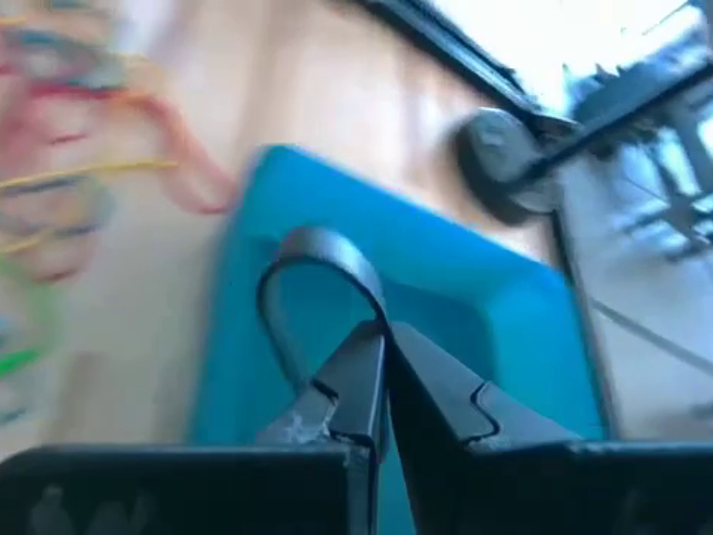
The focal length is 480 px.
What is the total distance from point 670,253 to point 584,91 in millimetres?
1291

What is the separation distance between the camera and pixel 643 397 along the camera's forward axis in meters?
2.317

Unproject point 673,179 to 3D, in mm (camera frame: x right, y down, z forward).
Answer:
(2061, -575, 3148)

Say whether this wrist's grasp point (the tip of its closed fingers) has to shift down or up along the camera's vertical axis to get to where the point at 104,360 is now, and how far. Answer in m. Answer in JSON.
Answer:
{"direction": "down", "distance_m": 0.024}

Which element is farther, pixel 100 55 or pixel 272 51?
pixel 272 51

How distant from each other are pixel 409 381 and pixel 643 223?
3.666 m

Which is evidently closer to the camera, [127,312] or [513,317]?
[127,312]

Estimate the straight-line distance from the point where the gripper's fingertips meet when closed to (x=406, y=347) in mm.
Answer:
19

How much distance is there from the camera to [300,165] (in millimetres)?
255

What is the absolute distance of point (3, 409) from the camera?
0.185 metres

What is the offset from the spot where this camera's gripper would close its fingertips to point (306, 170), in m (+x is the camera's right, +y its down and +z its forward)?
(-0.035, -0.070, 0.148)

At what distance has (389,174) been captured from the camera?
40.2 cm

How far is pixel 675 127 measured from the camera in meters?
3.010

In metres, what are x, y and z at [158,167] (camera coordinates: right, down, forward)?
(-0.112, -0.057, 0.271)

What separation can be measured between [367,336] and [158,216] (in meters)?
0.201

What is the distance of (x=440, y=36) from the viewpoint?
20.94 inches

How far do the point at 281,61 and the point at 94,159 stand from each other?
0.601 feet

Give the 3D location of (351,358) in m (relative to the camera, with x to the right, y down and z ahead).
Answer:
(-0.001, 0.016, 0.084)

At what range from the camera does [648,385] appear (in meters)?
2.398

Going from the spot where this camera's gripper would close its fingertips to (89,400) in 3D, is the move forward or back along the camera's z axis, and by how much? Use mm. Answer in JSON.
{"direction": "forward", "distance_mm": 95}

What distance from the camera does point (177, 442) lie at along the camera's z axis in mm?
219

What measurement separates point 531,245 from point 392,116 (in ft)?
0.632

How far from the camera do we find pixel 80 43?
0.273 meters

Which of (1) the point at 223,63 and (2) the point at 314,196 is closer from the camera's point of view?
(2) the point at 314,196

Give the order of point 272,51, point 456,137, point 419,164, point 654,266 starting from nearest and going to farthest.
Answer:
point 272,51 → point 419,164 → point 456,137 → point 654,266

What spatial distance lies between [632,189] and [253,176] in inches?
144.95

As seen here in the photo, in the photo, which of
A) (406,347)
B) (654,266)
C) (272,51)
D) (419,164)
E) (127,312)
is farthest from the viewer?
(654,266)
